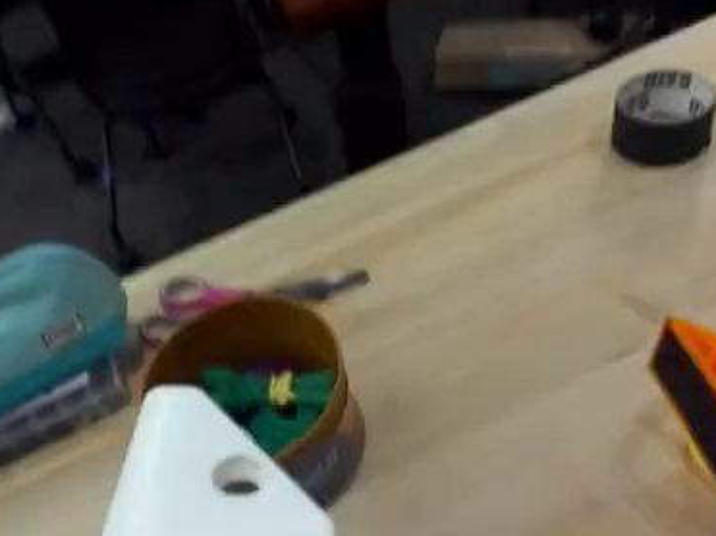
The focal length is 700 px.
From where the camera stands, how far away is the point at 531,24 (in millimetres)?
2425

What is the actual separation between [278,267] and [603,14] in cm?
209.4

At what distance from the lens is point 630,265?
594 mm

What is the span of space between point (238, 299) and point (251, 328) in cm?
2.7

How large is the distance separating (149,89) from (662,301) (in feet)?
5.19

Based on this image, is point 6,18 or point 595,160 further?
point 6,18

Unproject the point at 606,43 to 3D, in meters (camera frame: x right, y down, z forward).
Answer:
(0.774, -0.698, 2.269)

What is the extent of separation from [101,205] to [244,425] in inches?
83.27

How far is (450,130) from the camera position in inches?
90.44

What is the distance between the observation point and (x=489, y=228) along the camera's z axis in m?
0.66

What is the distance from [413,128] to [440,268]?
177.1 centimetres

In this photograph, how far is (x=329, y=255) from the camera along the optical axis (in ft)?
2.19

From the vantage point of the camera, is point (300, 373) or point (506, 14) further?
point (506, 14)

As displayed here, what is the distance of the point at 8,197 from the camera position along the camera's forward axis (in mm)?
2545

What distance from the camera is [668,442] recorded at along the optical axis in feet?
1.57

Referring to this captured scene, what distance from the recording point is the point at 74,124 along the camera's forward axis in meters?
2.83

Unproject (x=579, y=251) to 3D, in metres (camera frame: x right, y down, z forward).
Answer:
(0.190, -0.013, 0.614)

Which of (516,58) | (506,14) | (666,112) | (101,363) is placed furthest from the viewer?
(506,14)

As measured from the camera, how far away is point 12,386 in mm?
543

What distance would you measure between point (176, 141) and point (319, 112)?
1.766 feet

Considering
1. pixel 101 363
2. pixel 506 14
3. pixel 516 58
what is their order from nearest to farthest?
pixel 101 363
pixel 516 58
pixel 506 14

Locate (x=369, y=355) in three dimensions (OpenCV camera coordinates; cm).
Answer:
(0.9, 7.2, 57.5)

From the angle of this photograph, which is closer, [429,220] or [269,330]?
[269,330]
